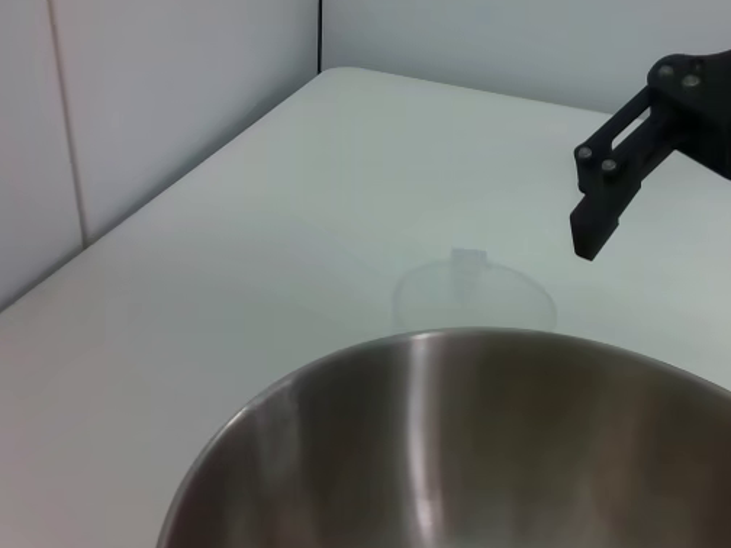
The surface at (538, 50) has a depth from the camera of 78cm.
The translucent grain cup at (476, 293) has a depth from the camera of 52cm.
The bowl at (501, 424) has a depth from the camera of 35cm.
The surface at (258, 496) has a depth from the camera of 30cm.
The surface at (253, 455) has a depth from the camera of 29cm.
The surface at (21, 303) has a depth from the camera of 49cm.
